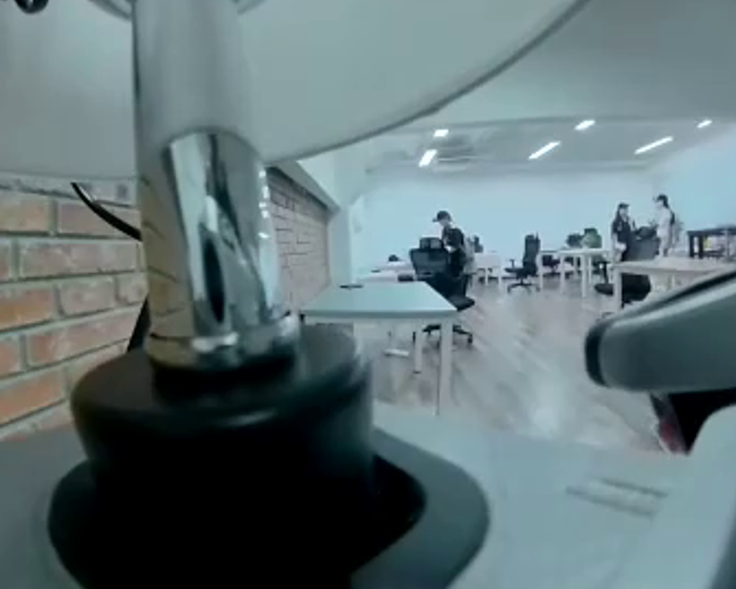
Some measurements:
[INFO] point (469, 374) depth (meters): 2.95
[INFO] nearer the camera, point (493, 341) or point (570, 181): point (493, 341)
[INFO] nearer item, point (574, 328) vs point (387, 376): point (387, 376)
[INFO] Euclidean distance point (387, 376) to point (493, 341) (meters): 1.43
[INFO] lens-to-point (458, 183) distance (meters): 5.46
